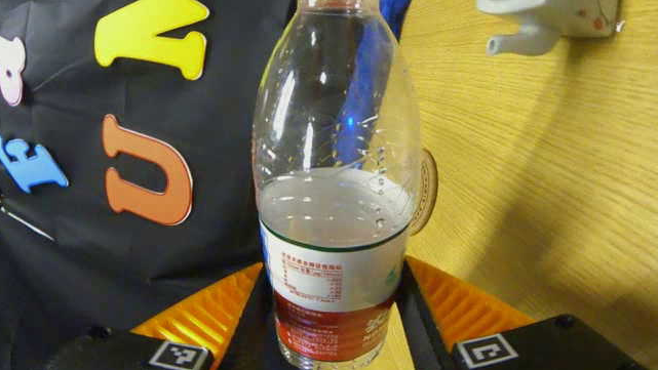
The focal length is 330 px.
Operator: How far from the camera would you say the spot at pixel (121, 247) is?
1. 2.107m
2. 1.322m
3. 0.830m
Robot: 3. 0.830m
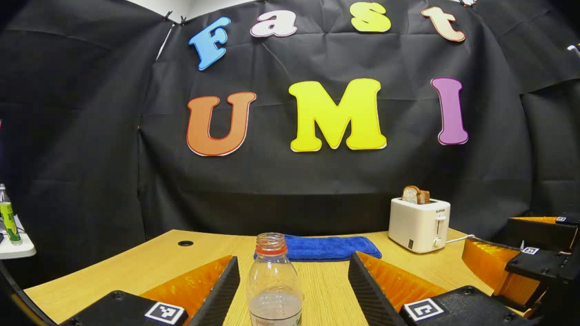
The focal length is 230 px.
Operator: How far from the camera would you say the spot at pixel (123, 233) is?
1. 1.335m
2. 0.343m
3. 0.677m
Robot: 3. 0.677m
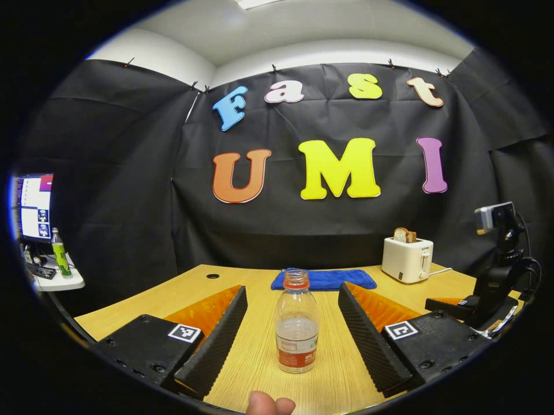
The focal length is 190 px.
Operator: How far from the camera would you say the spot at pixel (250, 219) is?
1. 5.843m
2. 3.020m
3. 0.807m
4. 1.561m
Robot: 3. 0.807m
